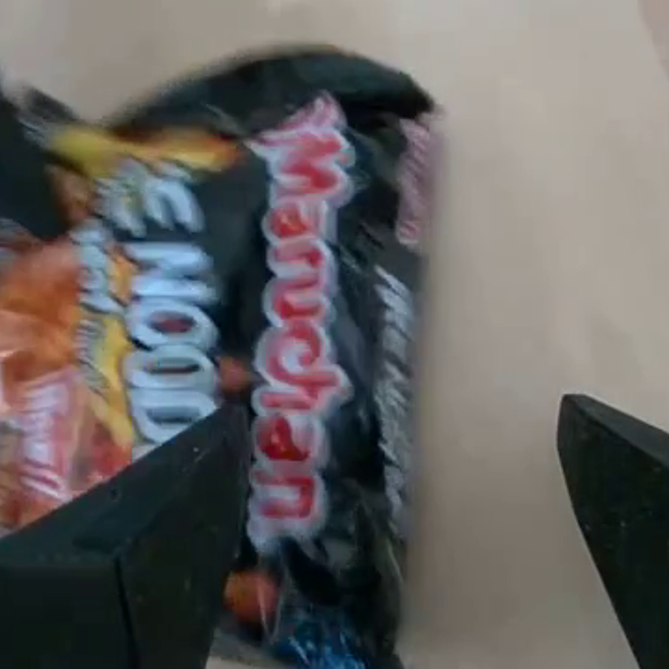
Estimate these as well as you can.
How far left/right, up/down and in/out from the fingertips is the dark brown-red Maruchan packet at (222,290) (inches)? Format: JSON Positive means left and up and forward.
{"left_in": 1.3, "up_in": 0.8, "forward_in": 0.9}
